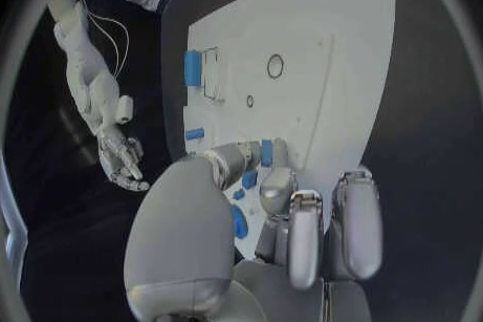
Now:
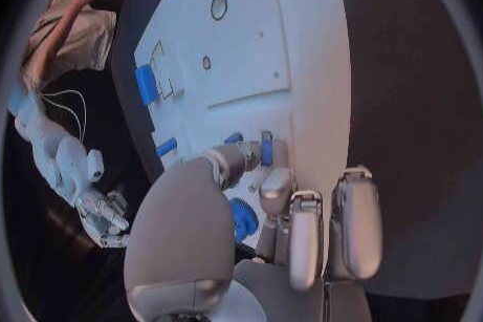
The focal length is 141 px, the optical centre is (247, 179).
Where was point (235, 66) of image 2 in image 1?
[271, 124]
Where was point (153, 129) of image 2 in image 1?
[186, 105]
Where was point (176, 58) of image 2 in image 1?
[226, 71]
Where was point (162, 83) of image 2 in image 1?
[207, 83]
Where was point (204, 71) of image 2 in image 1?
[246, 106]
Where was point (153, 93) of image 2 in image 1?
[196, 80]
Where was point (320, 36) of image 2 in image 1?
[339, 151]
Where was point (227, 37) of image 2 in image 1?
[274, 96]
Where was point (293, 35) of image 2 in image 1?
[322, 136]
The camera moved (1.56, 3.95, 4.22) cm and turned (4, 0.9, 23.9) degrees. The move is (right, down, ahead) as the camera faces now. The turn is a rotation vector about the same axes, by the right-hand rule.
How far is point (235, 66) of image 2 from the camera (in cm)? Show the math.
Match in image 1: (271, 124)
Lens distortion: too large to triangulate
Depth by eye ~ 11.7 cm
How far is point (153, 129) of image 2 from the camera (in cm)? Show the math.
Match in image 1: (186, 105)
Lens distortion: too large to triangulate
Depth by eye ~ 27.4 cm
